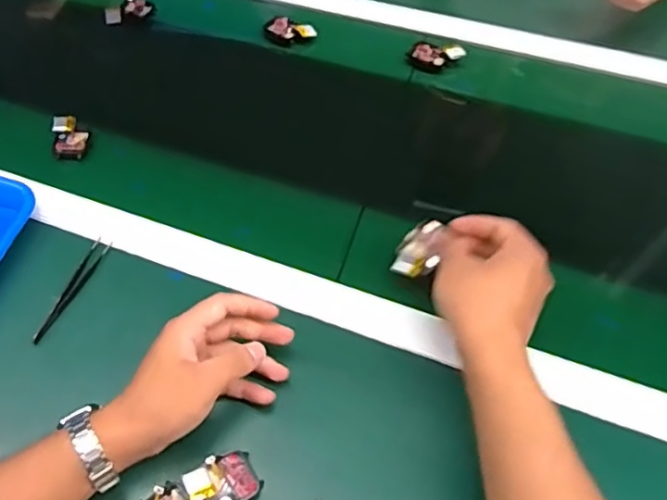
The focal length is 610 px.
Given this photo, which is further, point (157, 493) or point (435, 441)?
point (435, 441)

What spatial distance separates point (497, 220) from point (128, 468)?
0.338m

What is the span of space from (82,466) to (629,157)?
108.4 cm

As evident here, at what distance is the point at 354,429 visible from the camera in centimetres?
48.9

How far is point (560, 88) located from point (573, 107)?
0.033m

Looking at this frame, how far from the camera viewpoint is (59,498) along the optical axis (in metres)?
0.364

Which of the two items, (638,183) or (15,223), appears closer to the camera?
(15,223)

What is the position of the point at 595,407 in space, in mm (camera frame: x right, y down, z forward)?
(192, 122, 527)

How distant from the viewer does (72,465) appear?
0.369m

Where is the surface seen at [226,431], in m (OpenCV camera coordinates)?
(-0.085, 0.142, 0.470)

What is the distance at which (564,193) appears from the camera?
1236mm

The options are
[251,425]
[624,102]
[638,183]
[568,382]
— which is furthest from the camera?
[638,183]

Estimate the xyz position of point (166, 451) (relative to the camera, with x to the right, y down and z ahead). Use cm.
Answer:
(-12.4, 14.9, 43.5)

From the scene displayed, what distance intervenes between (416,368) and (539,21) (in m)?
0.717

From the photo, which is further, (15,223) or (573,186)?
(573,186)

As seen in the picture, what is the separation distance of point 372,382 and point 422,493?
85mm

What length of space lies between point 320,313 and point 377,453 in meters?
0.116

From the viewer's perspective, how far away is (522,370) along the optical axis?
1.389ft

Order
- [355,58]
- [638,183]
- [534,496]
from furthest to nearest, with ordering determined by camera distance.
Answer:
[638,183] → [355,58] → [534,496]

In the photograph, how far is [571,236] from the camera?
4.063 feet

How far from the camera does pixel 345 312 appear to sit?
0.526 meters

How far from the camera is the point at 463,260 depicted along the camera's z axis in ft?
1.601

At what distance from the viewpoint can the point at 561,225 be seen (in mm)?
1242
